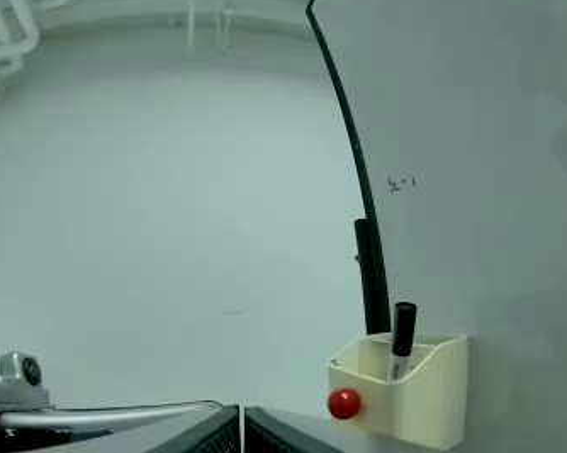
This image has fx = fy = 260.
Question: The spot at pixel [153, 238] vs the black whiteboard marker @ [403, 335]: how much deeper into the scene is the first?
A: 1.1 metres B: 0.6 metres
Answer: A: 1.1 metres

Question: The spot at pixel [250, 190] vs the cream holder box @ [413, 392]: how much deeper into the scene is the first?
A: 2.9 metres B: 5.9 metres C: 1.4 metres D: 0.7 metres
Answer: C: 1.4 metres

Question: The spot at pixel [131, 129] vs the spot at pixel [235, 353]: how much deeper into the scene is the first in metres? A rough figure will do.
Answer: 0.2 metres.

Question: How much distance separates the camera from the spot at pixel [31, 100]?
A: 0.7 metres B: 1.3 metres
Answer: B: 1.3 metres

